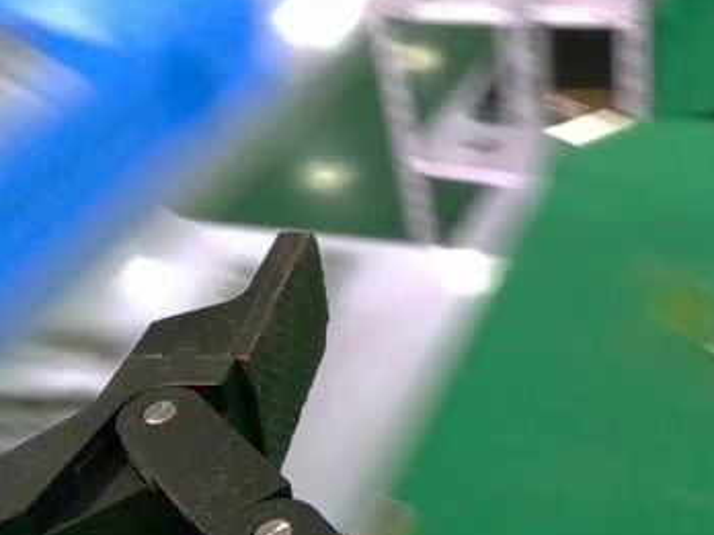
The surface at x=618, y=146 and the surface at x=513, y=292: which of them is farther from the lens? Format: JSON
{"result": "surface at x=618, y=146"}
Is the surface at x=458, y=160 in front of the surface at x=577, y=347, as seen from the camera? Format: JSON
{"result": false}
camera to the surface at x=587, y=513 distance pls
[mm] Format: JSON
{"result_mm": 534}
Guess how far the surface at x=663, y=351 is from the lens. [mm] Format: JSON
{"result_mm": 623}
